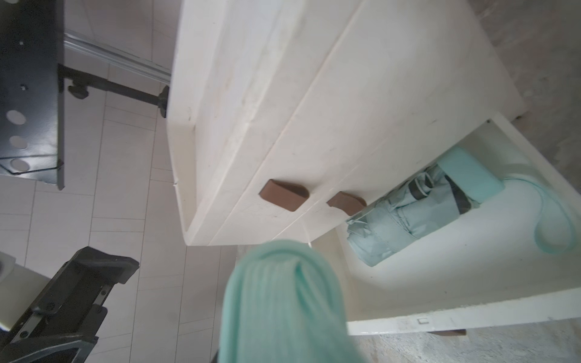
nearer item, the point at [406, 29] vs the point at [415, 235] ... the point at [406, 29]
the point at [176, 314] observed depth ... 70.4 centimeters
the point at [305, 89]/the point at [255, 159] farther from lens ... the point at [255, 159]
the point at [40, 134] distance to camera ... 35.5 centimeters
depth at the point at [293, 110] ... 10.7 centimeters
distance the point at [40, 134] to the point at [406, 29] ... 54.7 centimeters
